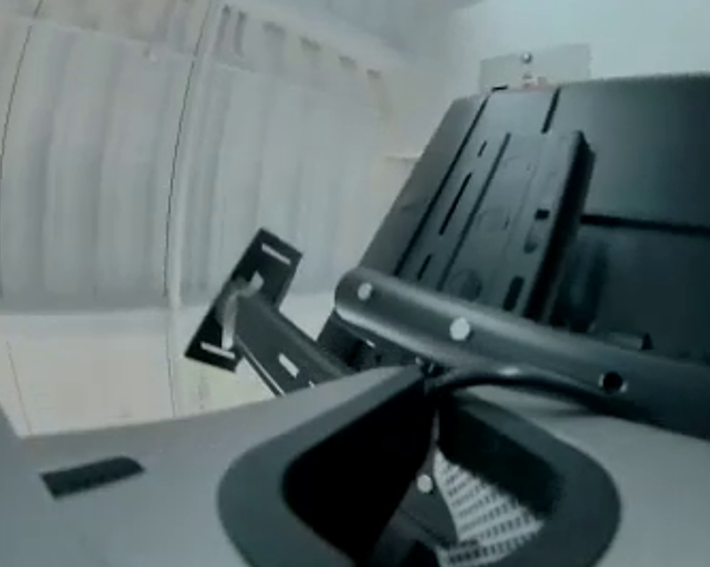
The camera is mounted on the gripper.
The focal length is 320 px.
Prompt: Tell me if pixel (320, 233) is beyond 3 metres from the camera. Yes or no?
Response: no

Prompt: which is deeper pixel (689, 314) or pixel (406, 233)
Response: Measured from the camera, the farther of pixel (689, 314) and pixel (406, 233) is pixel (406, 233).

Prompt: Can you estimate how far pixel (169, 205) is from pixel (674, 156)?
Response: The straight-line distance between pixel (674, 156) and pixel (169, 205) is 1.67 metres.

